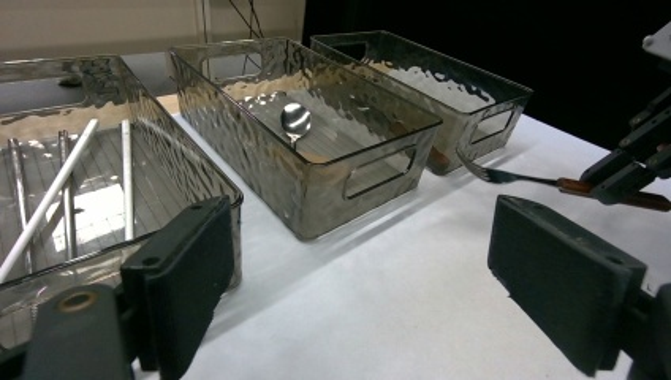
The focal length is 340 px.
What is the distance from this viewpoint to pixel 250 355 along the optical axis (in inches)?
7.90

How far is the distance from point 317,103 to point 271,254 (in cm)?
24.7

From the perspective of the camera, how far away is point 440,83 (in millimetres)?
507

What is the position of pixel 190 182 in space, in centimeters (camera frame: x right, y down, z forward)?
(-11.1, -0.6, 26.4)

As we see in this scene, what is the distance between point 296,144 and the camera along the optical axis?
0.39 m

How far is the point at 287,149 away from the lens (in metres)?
0.24

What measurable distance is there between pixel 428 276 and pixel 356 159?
106mm

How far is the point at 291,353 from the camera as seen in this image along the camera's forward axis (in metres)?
0.20

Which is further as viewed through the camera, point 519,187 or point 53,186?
point 519,187

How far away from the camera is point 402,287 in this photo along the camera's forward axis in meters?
0.25

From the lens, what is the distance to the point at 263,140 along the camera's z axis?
0.27 meters

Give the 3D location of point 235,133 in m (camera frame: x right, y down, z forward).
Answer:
(-0.089, -0.050, 0.303)

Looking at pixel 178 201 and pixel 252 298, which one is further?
pixel 178 201

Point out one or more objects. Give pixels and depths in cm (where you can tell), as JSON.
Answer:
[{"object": "fork", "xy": [507, 174]}, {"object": "spoon", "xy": [295, 121], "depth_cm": 39.1}]

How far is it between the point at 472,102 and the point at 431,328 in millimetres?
351

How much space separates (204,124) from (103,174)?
0.337 ft

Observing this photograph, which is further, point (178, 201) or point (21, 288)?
point (178, 201)

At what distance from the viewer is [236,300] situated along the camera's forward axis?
8.95 inches
